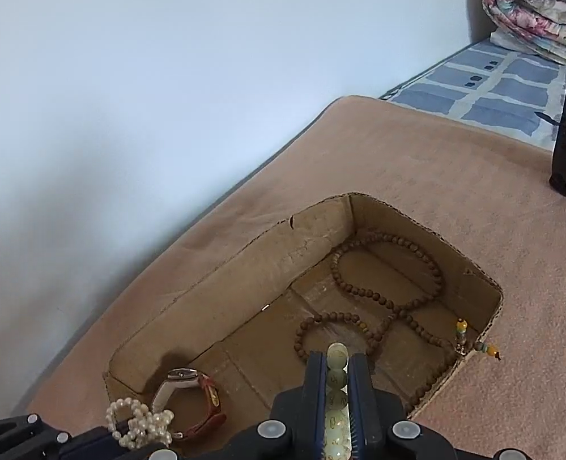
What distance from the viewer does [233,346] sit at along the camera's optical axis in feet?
0.94

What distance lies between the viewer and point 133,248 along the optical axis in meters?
0.39

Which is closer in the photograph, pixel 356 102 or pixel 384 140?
pixel 384 140

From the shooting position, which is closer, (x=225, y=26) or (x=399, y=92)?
(x=225, y=26)

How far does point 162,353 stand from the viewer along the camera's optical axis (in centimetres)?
26.4

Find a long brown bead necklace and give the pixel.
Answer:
[384, 285]

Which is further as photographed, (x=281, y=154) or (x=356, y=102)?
(x=356, y=102)

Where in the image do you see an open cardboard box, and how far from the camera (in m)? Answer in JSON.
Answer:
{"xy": [192, 324], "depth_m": 0.272}

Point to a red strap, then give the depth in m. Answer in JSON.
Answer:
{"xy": [214, 420], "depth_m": 0.224}

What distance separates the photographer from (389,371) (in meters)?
0.23

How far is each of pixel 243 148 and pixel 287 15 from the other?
200mm

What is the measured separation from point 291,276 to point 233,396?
11.7 cm

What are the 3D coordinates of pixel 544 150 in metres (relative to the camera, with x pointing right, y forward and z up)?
(0.350, 0.371, 0.121)

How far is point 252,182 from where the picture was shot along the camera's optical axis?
0.45 meters

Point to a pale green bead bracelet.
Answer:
(336, 409)

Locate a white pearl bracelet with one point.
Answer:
(138, 424)

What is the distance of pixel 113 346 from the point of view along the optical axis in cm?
32.2

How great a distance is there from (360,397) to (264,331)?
21.1 centimetres

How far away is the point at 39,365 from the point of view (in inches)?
12.89

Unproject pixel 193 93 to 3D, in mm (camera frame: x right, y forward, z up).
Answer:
(-107, 379, 161)

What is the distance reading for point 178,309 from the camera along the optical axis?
0.859 feet

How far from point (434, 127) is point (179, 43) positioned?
0.36m
